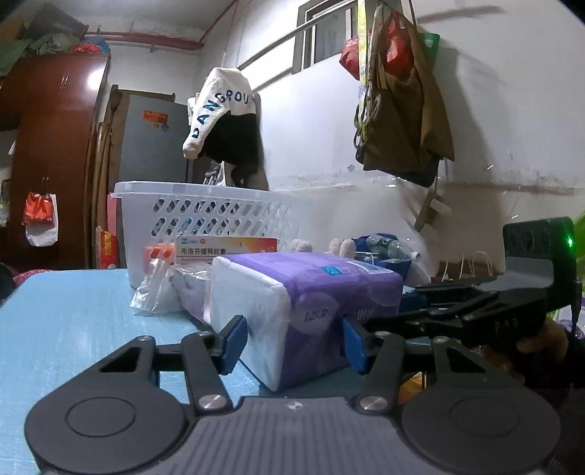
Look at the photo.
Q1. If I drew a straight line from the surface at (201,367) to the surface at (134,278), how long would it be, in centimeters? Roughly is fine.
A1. 27 centimeters

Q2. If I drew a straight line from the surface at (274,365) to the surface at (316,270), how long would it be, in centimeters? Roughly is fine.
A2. 6 centimeters

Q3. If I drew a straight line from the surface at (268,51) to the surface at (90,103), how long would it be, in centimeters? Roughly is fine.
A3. 169 centimeters

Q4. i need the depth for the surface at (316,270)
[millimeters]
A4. 156 millimeters

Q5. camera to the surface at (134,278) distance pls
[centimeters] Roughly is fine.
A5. 29 centimeters

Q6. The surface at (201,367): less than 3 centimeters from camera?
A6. no

